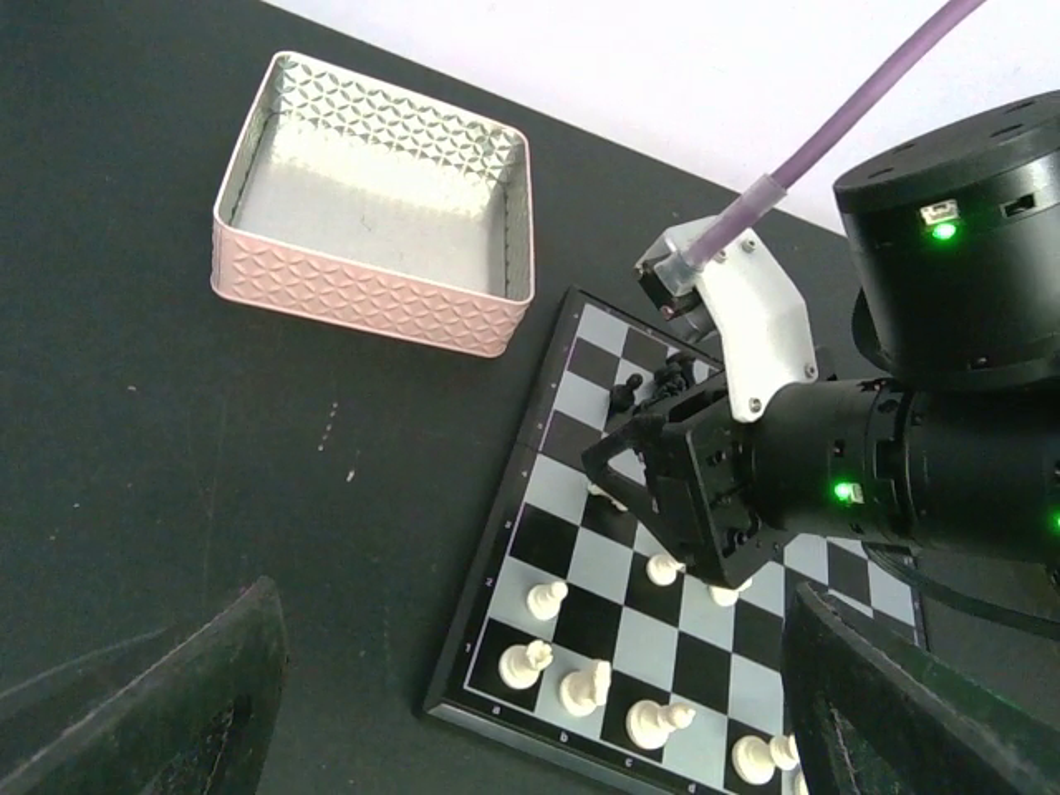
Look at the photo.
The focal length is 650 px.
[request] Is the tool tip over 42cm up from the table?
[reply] No
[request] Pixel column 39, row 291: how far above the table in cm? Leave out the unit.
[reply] 0.0
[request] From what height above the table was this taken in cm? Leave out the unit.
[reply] 29.3
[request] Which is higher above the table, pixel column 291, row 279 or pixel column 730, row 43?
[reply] pixel column 730, row 43
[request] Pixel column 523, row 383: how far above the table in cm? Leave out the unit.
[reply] 0.0
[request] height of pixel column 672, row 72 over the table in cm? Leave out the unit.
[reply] 6.4
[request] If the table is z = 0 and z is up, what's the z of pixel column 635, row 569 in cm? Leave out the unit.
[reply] 1.5
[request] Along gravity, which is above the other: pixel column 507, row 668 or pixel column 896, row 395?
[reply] pixel column 896, row 395
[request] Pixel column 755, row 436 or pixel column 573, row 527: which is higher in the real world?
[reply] pixel column 755, row 436
